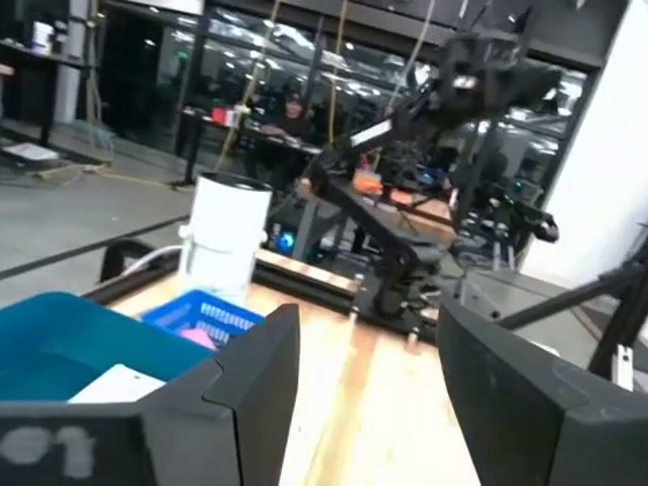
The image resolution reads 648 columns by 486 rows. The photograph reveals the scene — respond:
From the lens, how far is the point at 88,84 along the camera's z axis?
4.509m

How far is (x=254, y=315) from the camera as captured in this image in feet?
1.834

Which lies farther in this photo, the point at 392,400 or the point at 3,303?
the point at 3,303

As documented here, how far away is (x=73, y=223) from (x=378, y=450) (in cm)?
297.7

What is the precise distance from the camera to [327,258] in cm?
309.8

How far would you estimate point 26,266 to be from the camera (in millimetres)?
2208

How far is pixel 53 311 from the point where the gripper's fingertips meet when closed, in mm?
456

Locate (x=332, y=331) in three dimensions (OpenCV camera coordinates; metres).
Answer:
(0.014, 0.142, 0.700)

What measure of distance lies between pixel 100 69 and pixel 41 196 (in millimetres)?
2119

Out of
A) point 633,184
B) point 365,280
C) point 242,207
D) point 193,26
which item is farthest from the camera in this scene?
point 193,26

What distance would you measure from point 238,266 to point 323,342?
0.557ft

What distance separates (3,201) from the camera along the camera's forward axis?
2.903 meters

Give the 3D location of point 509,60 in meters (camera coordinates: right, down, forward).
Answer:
(0.249, -0.245, 0.579)

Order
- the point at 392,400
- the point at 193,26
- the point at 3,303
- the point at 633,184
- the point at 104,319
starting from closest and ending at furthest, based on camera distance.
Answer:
the point at 104,319 → the point at 392,400 → the point at 3,303 → the point at 633,184 → the point at 193,26

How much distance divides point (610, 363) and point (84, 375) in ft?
2.481

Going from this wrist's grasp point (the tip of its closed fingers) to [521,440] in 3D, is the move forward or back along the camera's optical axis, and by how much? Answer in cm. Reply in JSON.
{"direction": "back", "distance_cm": 4.0}

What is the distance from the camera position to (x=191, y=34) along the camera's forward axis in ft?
14.739

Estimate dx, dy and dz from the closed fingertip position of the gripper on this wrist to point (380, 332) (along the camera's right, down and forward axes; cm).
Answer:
(8.3, 13.3, 63.3)

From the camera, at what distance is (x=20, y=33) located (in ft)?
10.038

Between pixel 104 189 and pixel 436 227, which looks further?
pixel 104 189

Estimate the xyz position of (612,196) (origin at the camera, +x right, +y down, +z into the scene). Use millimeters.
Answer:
(2548, -412, 3781)

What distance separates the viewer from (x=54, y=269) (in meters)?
2.270

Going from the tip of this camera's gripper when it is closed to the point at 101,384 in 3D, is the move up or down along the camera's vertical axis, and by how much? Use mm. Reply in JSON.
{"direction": "down", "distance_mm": 114}

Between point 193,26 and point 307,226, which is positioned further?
point 193,26

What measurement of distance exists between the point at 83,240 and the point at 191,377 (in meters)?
2.981

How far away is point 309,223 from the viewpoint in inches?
86.95

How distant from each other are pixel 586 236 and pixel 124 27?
495.3 centimetres
